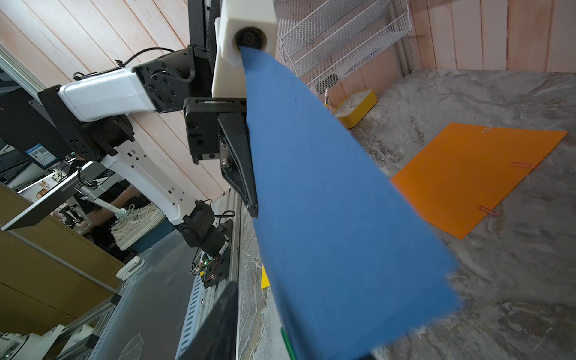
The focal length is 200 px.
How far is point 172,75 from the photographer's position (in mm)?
238

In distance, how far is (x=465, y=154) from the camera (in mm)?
353

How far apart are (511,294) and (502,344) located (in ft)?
0.163

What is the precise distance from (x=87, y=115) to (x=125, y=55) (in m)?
0.399

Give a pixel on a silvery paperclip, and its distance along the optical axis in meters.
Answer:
(486, 128), 0.364 meters

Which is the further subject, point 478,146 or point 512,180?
point 478,146

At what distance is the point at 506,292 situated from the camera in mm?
215

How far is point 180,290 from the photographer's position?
0.554 m

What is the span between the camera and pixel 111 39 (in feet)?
1.902

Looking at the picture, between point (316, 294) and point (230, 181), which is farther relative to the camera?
point (230, 181)

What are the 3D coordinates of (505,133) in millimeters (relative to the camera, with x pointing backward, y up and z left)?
(-337, 68, -385)

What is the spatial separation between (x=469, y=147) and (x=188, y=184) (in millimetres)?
858

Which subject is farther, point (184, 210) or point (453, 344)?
point (184, 210)

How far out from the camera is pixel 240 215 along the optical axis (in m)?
0.652

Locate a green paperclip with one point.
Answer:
[288, 343]

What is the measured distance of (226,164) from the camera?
18.6 centimetres

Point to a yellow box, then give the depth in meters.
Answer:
[355, 107], 0.635 meters

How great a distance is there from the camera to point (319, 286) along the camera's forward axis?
63 mm

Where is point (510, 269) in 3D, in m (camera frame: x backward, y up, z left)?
(-0.225, -0.096, -0.262)

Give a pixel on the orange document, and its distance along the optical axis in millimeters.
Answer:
(473, 174), 321 millimeters

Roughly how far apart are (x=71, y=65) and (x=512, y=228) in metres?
1.039
